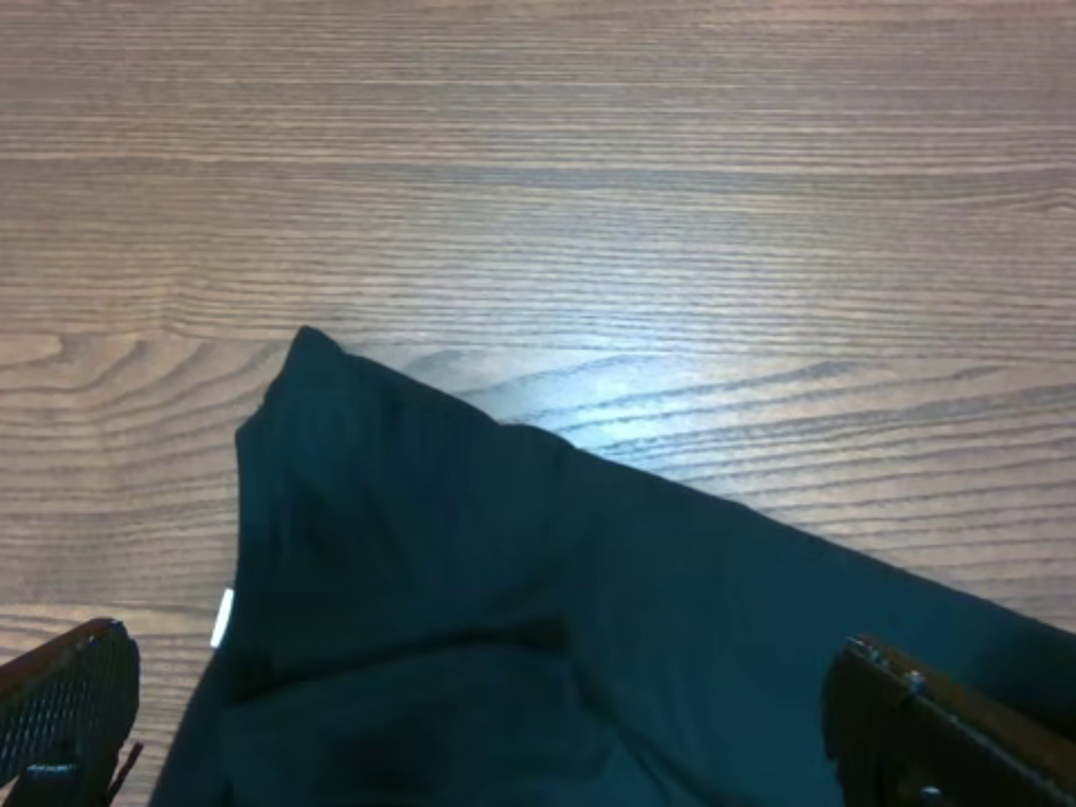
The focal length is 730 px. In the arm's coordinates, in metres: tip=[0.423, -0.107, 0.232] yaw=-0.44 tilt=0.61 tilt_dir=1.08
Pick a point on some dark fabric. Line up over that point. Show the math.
Dark fabric: pixel (447, 536)
Where the gripper would land: (463, 563)
Offset right in the picture ~ -0.008 m
Offset up in the picture ~ 0.012 m
Picture right, in the arm's axes = (cos(yaw), sin(yaw)) = (cos(-0.44), sin(-0.44)) = (0.905, -0.426)
Picture up, in the arm's axes = (-sin(yaw), cos(yaw)) = (0.426, 0.905)
Move = offset right * picture right + offset up * picture up = -0.008 * (0.905, -0.426) + 0.012 * (0.426, 0.905) = (-0.002, 0.014) m
Goal = tip + move = (0.423, -0.107) + (-0.002, 0.014) = (0.421, -0.093) m
Distance to move = sqrt((-0.002)**2 + 0.014**2) = 0.014 m
Lined up already (within 0.02 m)? 0.014 < 0.02, so yes
